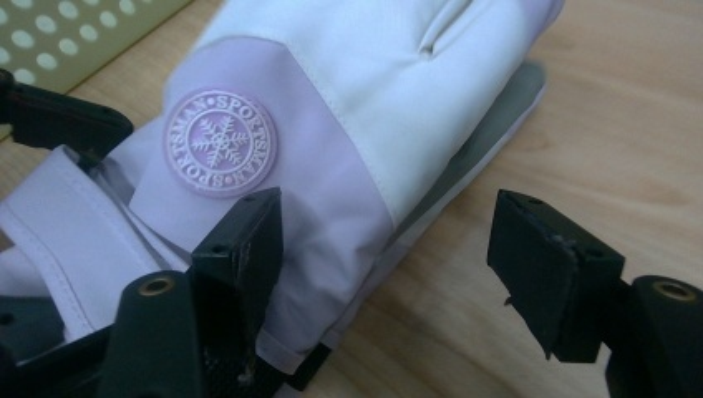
Find the real distance, not the image one, between the round snowflake badge at [221, 143] and point [272, 357]. A rough figure will do. around 55 mm
Tell me the distance between the camera and the glove at [357, 100]. A rough figure will do. around 95 mm
Camera distance of the round snowflake badge at [221, 143]? A rough figure will do. around 90 mm
How far are the glove at [357, 100] and point [145, 206] from each other? A rough figure will do. around 60 mm
What's the spatial distance between point [360, 315] and point [110, 291]? A rough figure will do. around 81 mm
Am I right that point [566, 62] is closer to the camera than point [110, 291], or not? no
What's the depth of point [360, 315] in this frame? A rough figure will do. around 133 mm
